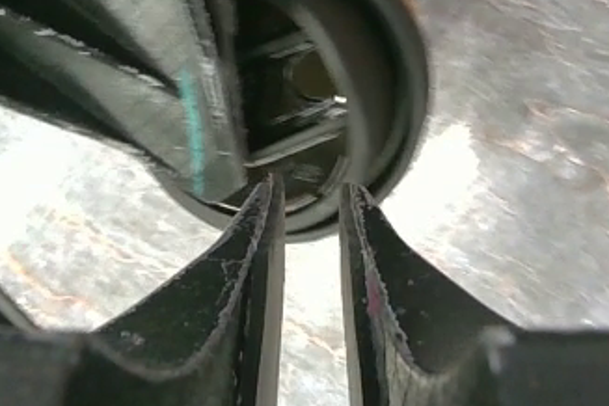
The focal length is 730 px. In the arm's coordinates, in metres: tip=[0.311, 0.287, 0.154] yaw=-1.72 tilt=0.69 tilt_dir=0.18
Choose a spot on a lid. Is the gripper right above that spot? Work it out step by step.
Lid: at (380, 49)
Where the gripper would land: (343, 156)
Offset right in the image ≈ 0.007 m
Offset up in the image ≈ 0.025 m
Image right, in the arm's axes = (cos(yaw), sin(yaw)) = (cos(-1.72), sin(-1.72)) = (-0.149, -0.989)
Image up, in the arm's axes = (-sin(yaw), cos(yaw)) = (0.989, -0.149)
Move = offset right × image right + offset up × image up = 0.007 × (-0.149, -0.989) + 0.025 × (0.989, -0.149) = (0.024, -0.011) m
Target = tip + move = (0.311, 0.287) + (0.024, -0.011) = (0.335, 0.276) m
Length of the move = √(0.024² + (-0.011)²) = 0.026 m
Lined up (within 0.02 m)? 0.026 ≥ 0.02, so no
